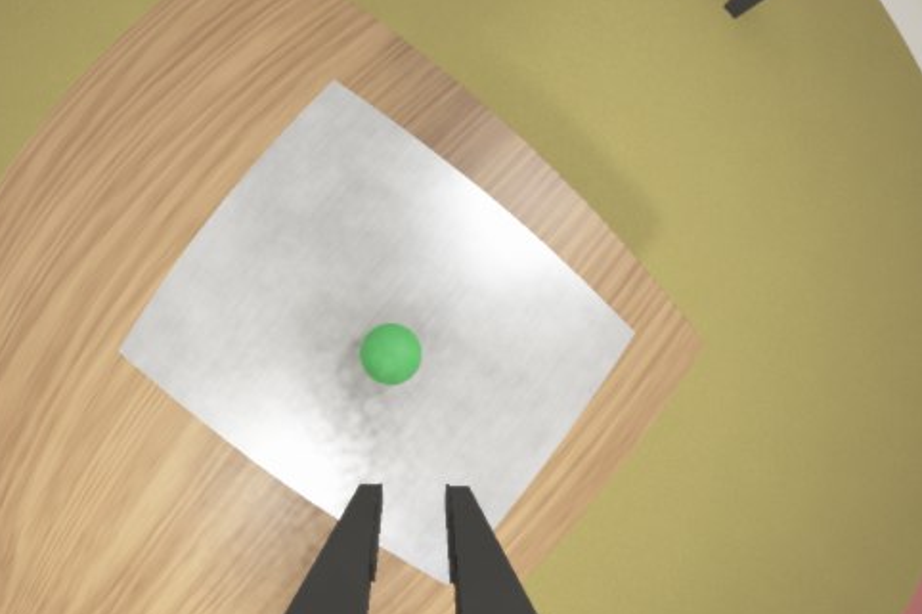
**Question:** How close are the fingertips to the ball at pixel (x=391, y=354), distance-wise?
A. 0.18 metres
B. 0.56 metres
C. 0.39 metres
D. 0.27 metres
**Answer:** D.

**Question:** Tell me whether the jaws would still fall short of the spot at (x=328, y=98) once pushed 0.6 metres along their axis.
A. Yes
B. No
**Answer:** B.

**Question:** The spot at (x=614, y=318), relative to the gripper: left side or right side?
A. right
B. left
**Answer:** A.

